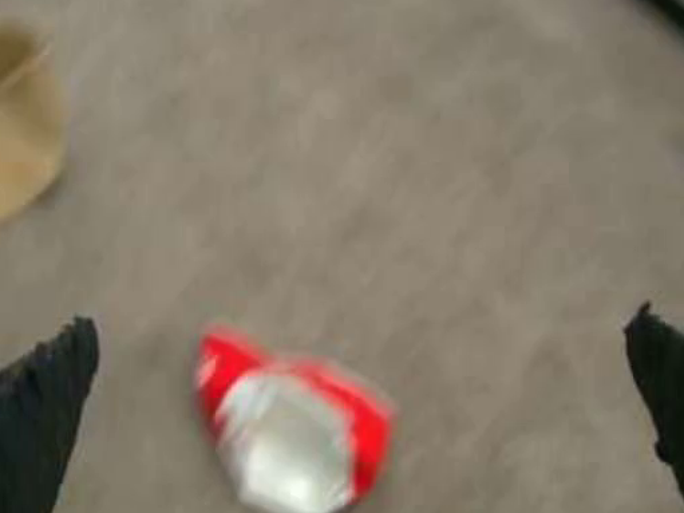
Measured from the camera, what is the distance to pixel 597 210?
2.607ft

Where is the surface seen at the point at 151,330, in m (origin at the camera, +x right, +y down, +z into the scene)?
(-0.150, 0.044, 0.506)

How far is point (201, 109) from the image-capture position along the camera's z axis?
67.6cm

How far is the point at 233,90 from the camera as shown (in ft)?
2.326

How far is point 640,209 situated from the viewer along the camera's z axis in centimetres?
82.4

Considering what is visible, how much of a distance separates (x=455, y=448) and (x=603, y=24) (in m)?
0.760

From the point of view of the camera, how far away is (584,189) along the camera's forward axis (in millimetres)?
813

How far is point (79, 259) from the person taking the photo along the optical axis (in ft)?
1.713

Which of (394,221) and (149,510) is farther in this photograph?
(394,221)

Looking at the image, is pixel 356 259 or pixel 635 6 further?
pixel 635 6

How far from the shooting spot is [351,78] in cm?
79.1

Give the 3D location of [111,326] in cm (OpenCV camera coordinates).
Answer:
(-17.9, 4.1, 49.6)

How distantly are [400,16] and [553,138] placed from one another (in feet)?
0.776

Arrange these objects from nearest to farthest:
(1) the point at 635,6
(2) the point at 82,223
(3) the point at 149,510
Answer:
(3) the point at 149,510
(2) the point at 82,223
(1) the point at 635,6

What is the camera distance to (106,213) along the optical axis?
55.8cm

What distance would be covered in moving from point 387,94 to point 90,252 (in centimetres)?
39.9

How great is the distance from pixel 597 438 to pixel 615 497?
0.045m

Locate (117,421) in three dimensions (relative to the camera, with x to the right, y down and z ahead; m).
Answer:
(-0.161, 0.089, 0.452)

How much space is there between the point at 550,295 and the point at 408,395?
21.5cm

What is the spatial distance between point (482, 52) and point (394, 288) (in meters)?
0.412

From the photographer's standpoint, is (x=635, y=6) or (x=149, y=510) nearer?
(x=149, y=510)

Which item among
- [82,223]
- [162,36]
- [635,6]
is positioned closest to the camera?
[82,223]

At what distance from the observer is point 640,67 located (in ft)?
3.436
